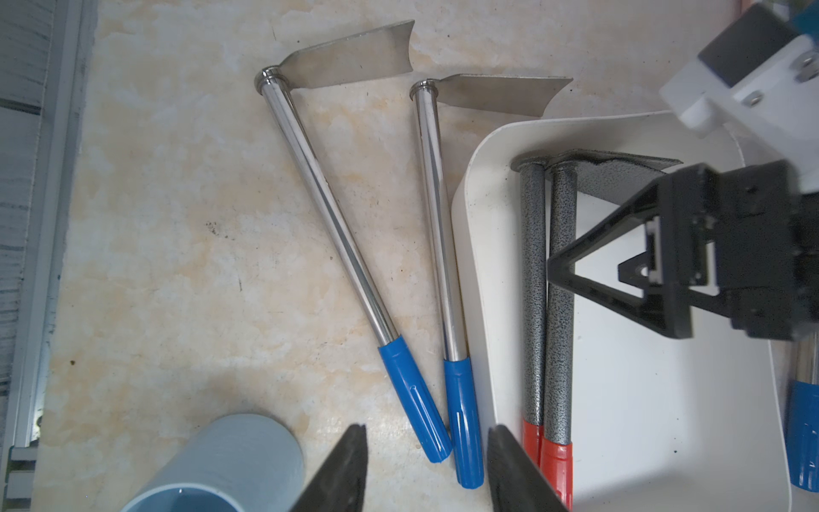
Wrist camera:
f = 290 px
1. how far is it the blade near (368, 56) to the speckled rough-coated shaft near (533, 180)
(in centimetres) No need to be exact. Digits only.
18
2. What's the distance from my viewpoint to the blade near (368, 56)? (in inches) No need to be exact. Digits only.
10
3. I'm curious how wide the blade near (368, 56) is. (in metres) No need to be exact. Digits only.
0.04
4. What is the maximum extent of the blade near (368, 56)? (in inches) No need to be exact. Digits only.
4
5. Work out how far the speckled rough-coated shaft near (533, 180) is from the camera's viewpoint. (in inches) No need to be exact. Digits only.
10
